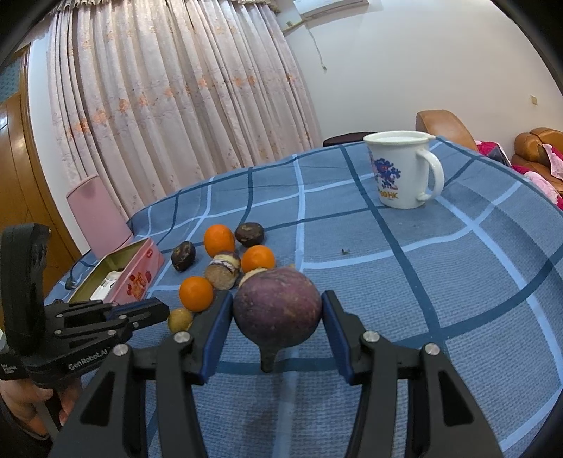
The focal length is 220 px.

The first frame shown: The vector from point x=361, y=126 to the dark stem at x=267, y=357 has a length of 2.62m.
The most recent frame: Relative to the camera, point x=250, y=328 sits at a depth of 0.10m.
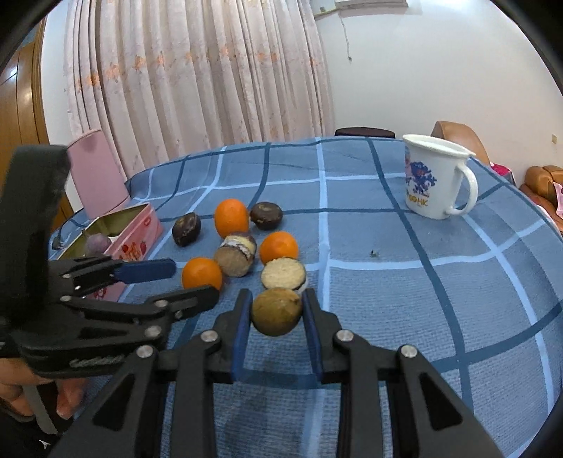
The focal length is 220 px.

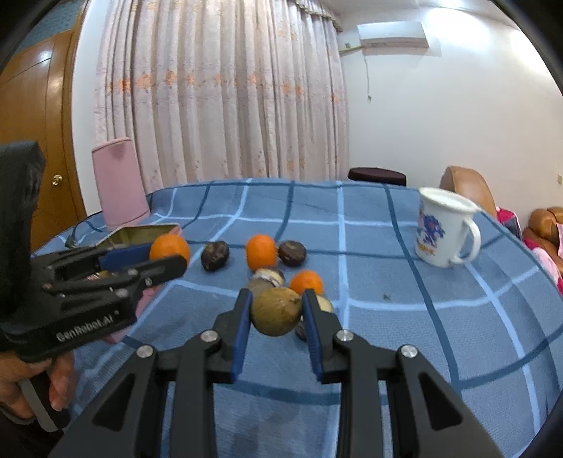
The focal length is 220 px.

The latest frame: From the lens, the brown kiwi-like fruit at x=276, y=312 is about 0.10m away.
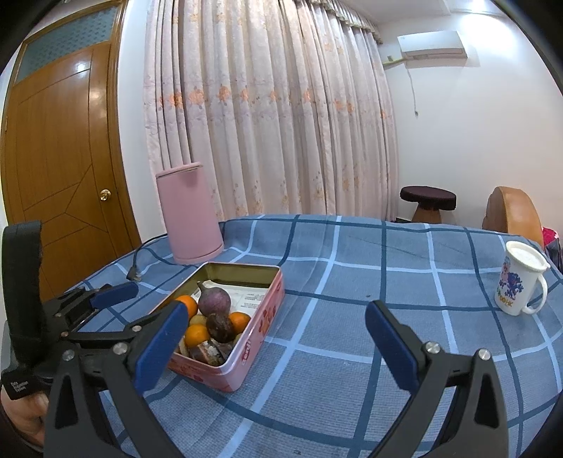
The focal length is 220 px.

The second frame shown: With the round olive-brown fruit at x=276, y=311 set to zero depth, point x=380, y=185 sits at 0.21m.
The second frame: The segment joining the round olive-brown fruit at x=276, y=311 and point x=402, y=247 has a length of 0.16m.
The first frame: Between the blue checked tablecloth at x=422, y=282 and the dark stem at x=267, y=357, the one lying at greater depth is the blue checked tablecloth.
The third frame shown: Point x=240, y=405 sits 0.12m from the camera.
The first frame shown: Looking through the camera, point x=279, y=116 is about 1.91m away.
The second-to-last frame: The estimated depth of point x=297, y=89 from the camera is 1.57m.
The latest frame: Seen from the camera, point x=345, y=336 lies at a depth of 0.24m.
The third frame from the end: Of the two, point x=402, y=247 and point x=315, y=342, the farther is point x=402, y=247.
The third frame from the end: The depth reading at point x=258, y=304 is 0.11m.
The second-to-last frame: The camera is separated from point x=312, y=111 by 1.84m.
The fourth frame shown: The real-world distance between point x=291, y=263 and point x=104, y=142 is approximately 1.13m.
